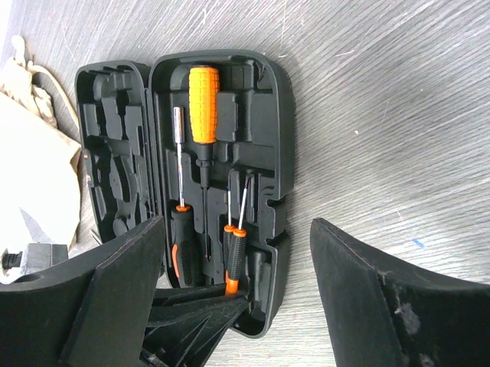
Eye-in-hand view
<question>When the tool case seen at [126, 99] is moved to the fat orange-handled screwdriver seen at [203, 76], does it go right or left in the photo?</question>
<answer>Right</answer>
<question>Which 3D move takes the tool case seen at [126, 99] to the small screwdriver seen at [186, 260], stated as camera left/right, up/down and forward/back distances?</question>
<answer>Right 7.2 cm; down 17.6 cm; back 2.6 cm</answer>
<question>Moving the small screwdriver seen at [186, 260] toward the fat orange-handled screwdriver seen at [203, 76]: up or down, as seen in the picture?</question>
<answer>Up</answer>
